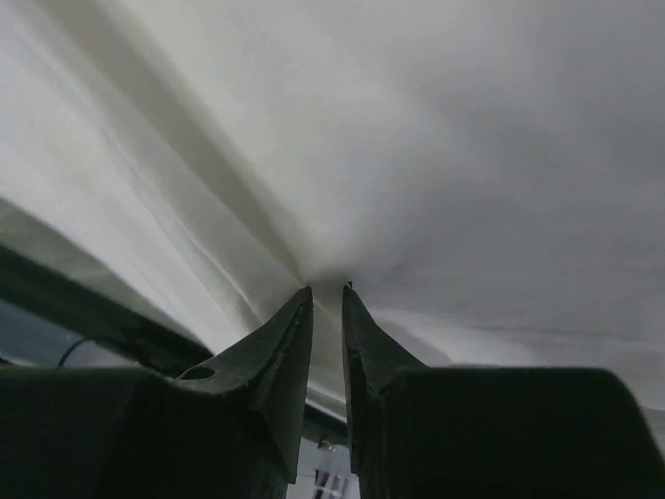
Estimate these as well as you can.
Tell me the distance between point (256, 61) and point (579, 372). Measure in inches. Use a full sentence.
The actual distance between point (256, 61) and point (579, 372) is close to 3.6 inches.
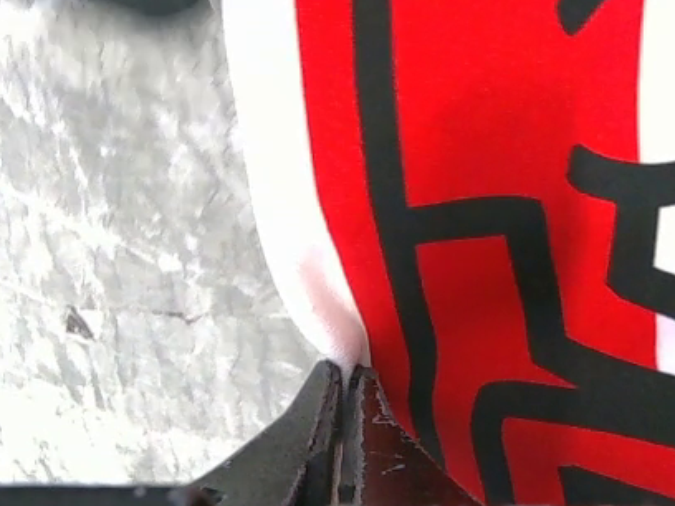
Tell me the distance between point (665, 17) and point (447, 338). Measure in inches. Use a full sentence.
The actual distance between point (665, 17) and point (447, 338) is close to 3.0 inches.
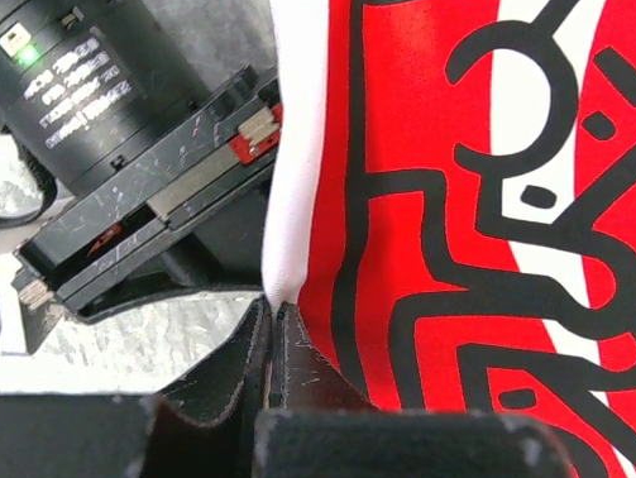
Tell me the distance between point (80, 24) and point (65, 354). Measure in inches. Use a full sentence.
The actual distance between point (80, 24) and point (65, 354) is close to 7.1 inches.
